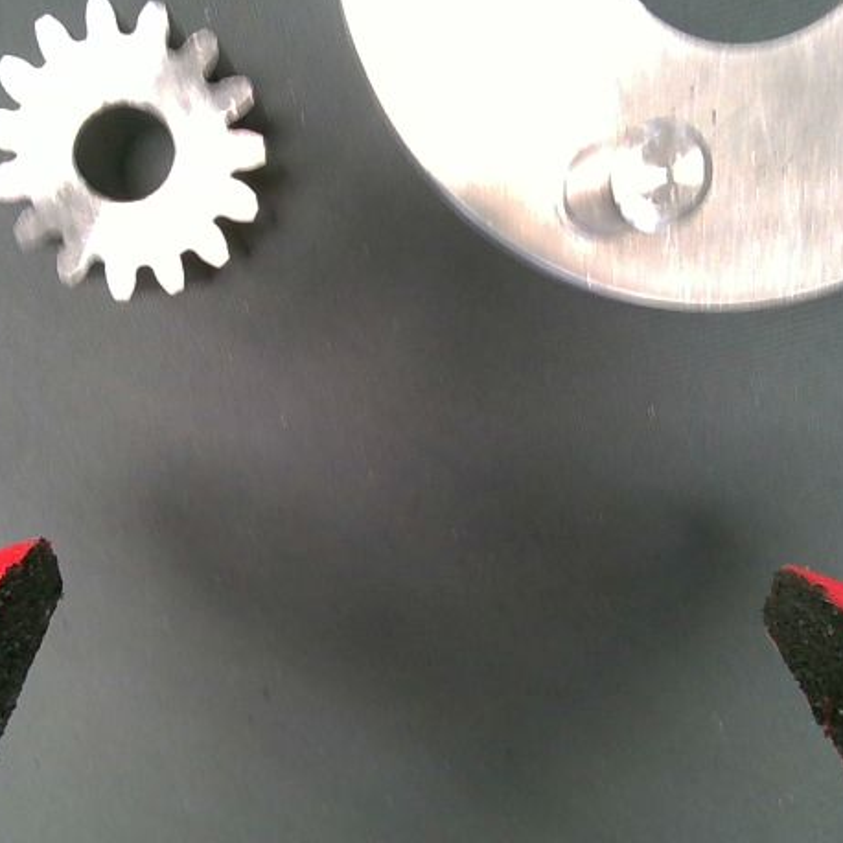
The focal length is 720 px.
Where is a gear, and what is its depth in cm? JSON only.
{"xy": [105, 70], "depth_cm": 10.4}
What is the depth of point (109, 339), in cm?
13.1
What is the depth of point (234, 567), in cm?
13.9
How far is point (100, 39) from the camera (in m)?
0.103
